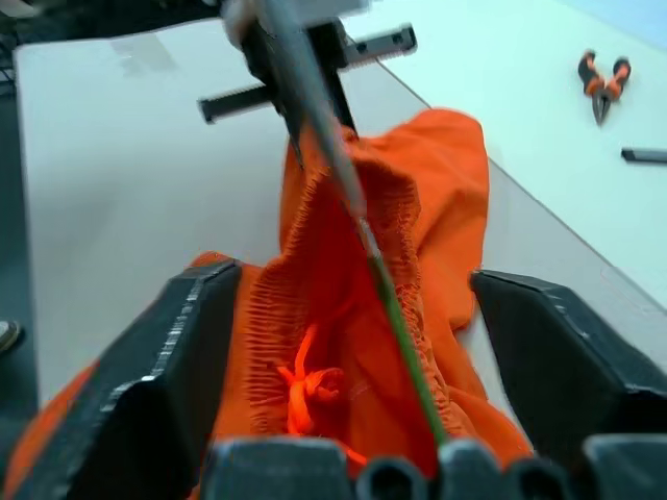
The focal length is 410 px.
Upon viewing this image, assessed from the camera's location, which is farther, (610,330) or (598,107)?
(598,107)

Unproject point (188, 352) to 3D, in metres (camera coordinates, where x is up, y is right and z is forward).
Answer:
(-0.017, -0.022, 0.064)

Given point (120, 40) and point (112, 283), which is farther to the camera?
point (120, 40)

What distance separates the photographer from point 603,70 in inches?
19.51

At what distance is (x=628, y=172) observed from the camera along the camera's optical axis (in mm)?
380

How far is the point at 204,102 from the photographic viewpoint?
0.222 m

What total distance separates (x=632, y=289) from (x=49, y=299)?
1.306 ft

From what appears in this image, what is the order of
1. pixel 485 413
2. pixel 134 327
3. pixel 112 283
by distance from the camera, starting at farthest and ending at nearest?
1. pixel 112 283
2. pixel 485 413
3. pixel 134 327

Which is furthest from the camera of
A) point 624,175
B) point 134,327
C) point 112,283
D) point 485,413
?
point 624,175

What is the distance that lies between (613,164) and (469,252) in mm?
211

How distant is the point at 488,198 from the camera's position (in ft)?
1.052

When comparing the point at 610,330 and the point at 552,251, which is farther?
the point at 552,251

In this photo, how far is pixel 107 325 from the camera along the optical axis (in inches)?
9.97

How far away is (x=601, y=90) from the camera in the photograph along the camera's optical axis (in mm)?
440

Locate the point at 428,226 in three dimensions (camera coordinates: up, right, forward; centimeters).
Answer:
(1.3, 7.0, 28.7)

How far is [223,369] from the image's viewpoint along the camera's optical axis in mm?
83

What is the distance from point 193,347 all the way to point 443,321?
0.654 feet

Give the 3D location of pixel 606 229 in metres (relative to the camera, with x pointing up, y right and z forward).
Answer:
(0.013, 0.225, 0.332)

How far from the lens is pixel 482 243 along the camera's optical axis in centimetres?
29.8

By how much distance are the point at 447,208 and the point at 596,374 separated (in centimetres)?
24.8

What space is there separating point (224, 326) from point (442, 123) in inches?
13.09

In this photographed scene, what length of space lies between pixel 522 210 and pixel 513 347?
0.292 meters

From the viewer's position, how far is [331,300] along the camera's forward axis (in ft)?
0.500
